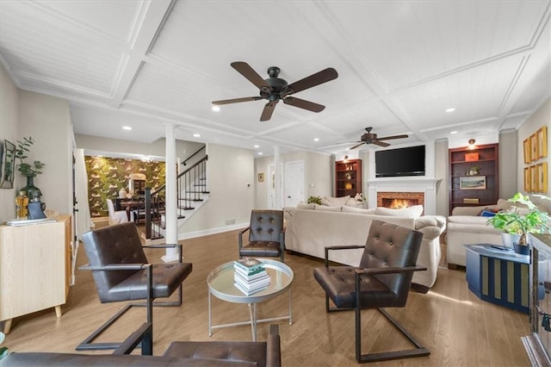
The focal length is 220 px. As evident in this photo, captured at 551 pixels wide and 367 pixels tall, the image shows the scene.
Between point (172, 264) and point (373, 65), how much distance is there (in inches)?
117

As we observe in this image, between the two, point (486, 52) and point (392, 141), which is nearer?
point (486, 52)

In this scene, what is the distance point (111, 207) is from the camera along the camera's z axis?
21.6ft

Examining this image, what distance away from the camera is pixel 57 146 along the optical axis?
2.79 meters

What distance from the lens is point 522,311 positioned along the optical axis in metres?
2.17

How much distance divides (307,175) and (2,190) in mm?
6397

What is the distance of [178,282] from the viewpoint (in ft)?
6.60

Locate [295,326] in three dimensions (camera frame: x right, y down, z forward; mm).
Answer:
(188, 1324, 2035)

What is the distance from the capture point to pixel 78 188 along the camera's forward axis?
5059mm

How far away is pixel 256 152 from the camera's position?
297 inches

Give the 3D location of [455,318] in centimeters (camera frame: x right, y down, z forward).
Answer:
(172, 129, 210)

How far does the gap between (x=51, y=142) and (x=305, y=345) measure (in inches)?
146

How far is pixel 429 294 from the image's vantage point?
258cm

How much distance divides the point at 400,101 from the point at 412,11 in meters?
1.85

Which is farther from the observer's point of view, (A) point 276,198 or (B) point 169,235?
(A) point 276,198

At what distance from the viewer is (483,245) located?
255cm

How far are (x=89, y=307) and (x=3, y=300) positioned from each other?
0.67 metres

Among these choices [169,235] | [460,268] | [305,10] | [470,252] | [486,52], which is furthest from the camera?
[169,235]

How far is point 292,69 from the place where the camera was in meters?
2.35

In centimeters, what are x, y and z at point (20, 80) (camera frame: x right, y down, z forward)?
(-284, -114, 243)

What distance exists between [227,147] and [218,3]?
4915mm

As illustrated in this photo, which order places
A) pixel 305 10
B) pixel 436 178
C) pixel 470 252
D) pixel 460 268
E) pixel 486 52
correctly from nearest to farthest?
pixel 305 10
pixel 486 52
pixel 470 252
pixel 460 268
pixel 436 178

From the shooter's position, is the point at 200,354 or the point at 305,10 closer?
the point at 200,354
